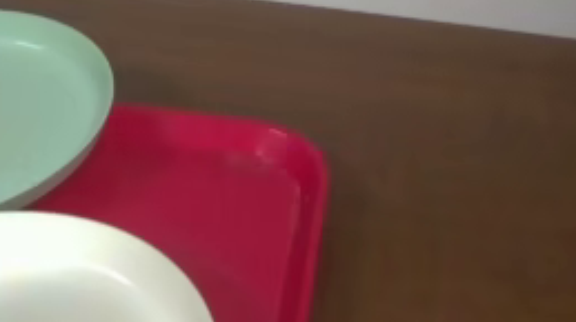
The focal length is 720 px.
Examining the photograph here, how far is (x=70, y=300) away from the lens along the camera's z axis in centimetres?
32.2

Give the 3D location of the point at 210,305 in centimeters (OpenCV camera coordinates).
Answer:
(-3.5, 6.4, 33.6)

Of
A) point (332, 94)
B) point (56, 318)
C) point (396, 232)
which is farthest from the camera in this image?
point (332, 94)

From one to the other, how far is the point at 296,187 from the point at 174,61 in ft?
0.57

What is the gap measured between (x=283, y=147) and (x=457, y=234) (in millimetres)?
107

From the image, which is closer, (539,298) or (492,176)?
(539,298)

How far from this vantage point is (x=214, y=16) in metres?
0.59

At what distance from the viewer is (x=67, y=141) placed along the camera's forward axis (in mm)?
405

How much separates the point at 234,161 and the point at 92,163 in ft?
0.26

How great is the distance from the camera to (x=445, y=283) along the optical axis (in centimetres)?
35.8

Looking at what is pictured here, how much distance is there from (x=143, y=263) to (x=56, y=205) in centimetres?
8.3

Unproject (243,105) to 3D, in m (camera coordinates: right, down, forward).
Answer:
(-0.029, -0.038, 0.480)

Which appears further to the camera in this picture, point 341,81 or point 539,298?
point 341,81

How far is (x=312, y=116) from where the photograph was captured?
18.68 inches

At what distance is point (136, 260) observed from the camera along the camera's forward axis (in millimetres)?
325

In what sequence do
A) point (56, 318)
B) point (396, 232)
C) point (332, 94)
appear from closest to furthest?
point (56, 318)
point (396, 232)
point (332, 94)

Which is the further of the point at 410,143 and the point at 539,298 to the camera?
the point at 410,143

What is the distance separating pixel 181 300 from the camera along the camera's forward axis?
0.31m

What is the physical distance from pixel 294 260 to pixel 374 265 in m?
0.04

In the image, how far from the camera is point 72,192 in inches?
15.34

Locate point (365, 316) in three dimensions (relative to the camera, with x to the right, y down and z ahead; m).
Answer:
(0.036, 0.070, 0.338)

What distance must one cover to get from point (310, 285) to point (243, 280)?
3.6 centimetres

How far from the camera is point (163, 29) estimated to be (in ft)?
1.85
